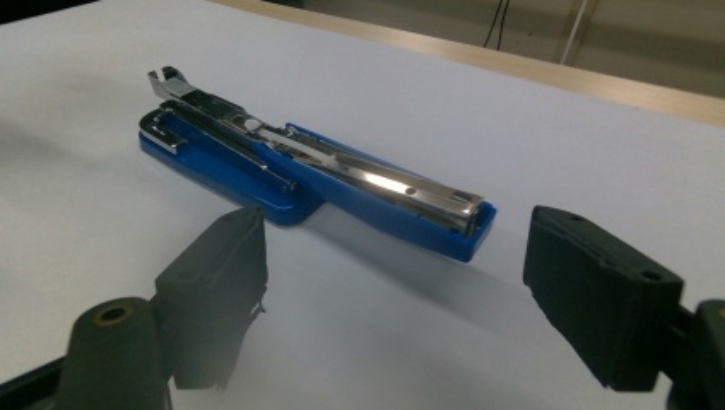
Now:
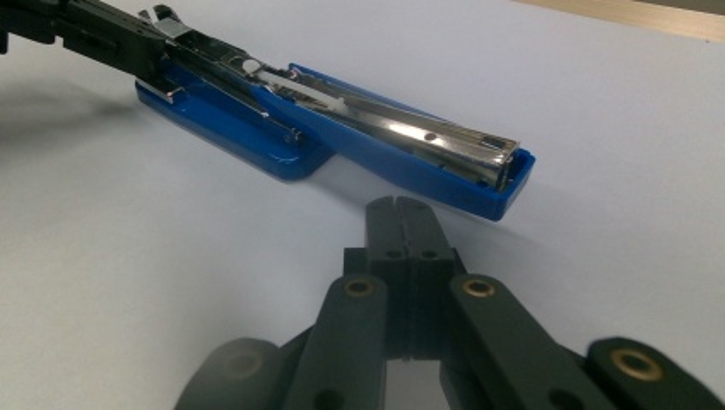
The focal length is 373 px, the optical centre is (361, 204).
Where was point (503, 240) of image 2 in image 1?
[473, 278]
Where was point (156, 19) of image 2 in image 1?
[163, 79]
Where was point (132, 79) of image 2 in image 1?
[136, 130]
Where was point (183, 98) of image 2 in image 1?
[186, 149]
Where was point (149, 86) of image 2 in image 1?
[154, 138]
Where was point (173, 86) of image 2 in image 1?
[177, 138]
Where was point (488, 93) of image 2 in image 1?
[458, 149]
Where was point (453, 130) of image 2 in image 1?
[429, 186]
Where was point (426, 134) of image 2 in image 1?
[407, 188]
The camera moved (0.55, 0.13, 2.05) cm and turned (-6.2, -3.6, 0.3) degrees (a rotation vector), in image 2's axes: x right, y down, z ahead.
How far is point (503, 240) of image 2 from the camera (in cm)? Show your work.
In image 1: (473, 278)
Lens distortion: small
Without the rotation = (473, 278) rotated by (6.2, 3.6, -0.3) degrees = (497, 237)
Disparity in x = 497 − 503 = -6 px, too small to triangulate
Depth ≈ 13.8 cm
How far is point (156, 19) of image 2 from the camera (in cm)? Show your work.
In image 1: (163, 79)
Lens distortion: small
Without the rotation = (163, 79) rotated by (6.2, 3.6, -0.3) degrees = (184, 38)
Disparity in x = 184 − 156 = 28 px
Pixels from centre = 184 − 361 = -177 px
Depth = (focal length × move right − pixels from centre × move ahead) / disparity = (373 × 0.55 − (-177) × 2.05) / 28 = (205.15 − (-362.85)) / 28 = 568 / 28 = 20.3 cm
